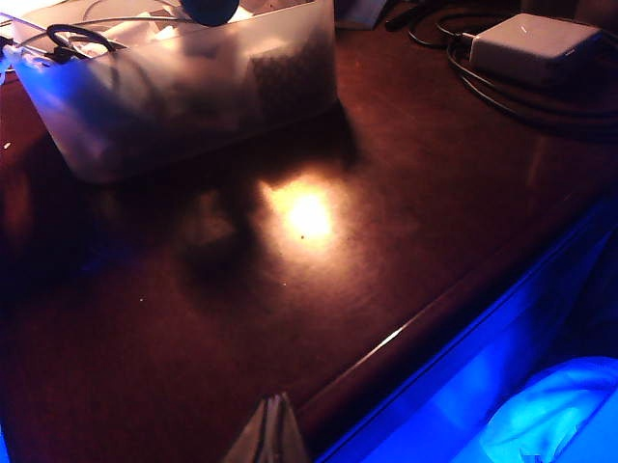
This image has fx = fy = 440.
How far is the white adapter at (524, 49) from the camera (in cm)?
36.7
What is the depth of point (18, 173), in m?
0.33
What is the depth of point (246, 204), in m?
0.28
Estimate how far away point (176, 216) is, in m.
0.28
